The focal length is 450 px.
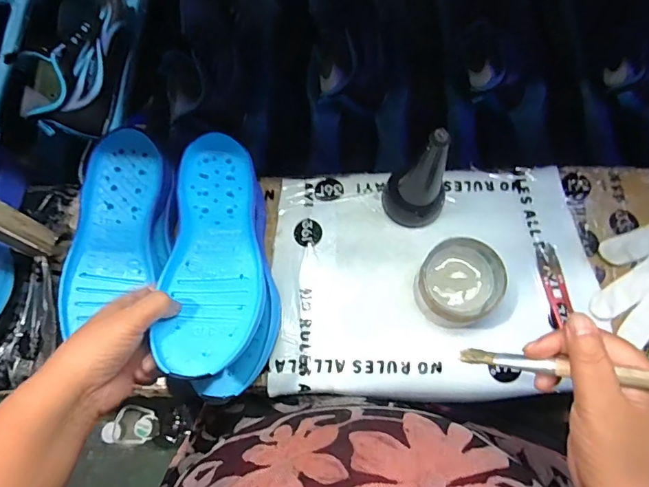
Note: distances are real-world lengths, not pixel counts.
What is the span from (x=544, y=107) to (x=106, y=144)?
57.2cm

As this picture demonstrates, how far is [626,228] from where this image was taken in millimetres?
509

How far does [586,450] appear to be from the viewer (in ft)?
0.865

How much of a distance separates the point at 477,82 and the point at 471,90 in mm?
11

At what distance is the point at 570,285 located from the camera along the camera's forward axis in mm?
486

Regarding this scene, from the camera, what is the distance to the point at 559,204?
1.700 ft

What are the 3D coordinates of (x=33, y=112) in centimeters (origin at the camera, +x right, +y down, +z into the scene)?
(-37.2, -16.7, 58.9)

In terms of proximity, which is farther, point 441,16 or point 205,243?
point 441,16

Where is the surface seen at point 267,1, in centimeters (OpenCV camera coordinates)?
(-8.5, -36.4, 68.2)

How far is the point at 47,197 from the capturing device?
21.48 inches

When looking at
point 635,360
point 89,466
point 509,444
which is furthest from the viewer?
point 89,466

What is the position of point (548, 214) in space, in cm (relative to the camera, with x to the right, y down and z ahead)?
(25.9, -3.3, 51.4)

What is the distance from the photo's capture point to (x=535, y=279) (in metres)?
0.489

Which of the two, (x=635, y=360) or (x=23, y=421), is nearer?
(x=635, y=360)

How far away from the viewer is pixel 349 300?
19.37 inches

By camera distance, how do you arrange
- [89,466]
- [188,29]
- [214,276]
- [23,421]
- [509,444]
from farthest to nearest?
1. [89,466]
2. [188,29]
3. [509,444]
4. [214,276]
5. [23,421]

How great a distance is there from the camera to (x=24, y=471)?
0.308 metres

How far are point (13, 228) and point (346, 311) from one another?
1.062 ft

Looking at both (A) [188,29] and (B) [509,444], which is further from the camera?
(A) [188,29]

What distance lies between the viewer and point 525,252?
0.501 m

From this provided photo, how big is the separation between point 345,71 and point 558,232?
331 millimetres

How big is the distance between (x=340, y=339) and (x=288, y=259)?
0.105 metres

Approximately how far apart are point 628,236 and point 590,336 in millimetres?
302
